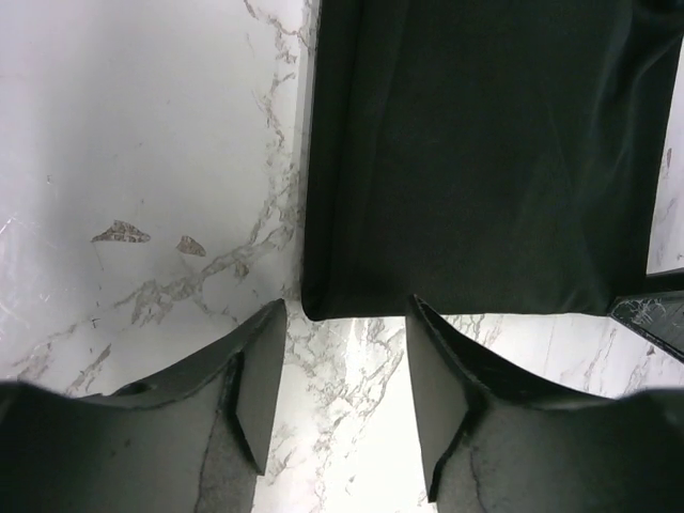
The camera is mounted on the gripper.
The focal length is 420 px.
Question: Is the black cloth @ (487, 134) inside 7 centimeters of the manipulator's finger tips? Answer in JSON.
Answer: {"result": false}

